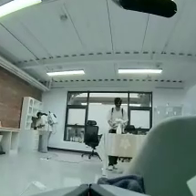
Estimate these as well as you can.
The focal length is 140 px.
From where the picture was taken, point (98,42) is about 3.24 meters away.
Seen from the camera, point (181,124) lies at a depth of 0.28 meters.
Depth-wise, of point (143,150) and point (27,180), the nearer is point (143,150).
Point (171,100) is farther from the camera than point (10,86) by 0.92 meters.
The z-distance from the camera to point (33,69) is 4.54 meters.
